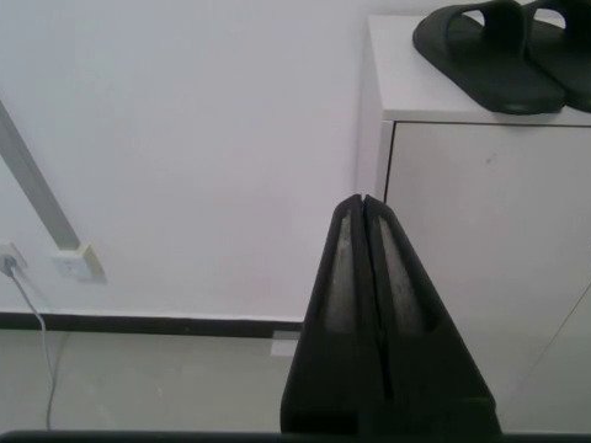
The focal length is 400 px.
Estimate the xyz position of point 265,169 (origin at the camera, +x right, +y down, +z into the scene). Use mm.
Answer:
(-51, -85, 658)

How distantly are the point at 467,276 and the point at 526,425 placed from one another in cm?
44.9

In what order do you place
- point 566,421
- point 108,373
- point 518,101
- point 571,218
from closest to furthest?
point 518,101 < point 571,218 < point 566,421 < point 108,373

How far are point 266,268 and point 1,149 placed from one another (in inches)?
18.77

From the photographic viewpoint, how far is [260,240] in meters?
0.766

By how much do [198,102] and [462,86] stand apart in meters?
0.402

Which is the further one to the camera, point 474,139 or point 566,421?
point 566,421

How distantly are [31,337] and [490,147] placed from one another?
1.094m

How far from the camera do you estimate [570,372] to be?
53.0 centimetres

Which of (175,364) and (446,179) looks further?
(175,364)

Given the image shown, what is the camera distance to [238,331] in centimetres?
95.3

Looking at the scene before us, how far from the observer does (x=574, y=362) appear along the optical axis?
512 millimetres

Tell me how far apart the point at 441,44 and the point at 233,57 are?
0.308 m

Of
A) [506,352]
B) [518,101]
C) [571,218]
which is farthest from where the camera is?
[506,352]

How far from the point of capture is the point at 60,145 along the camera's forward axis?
661mm

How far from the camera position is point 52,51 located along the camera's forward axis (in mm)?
564

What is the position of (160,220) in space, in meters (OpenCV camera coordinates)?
(-0.248, -0.001, 0.751)

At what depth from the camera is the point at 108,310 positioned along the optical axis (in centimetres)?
94.8

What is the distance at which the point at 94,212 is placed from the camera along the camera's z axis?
750 millimetres

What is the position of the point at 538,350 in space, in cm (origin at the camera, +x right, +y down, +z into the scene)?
(31.7, 16.9, 49.4)

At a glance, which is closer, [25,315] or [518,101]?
[518,101]

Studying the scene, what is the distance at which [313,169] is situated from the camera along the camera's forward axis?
65.1 cm

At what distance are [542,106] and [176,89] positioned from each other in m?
0.477
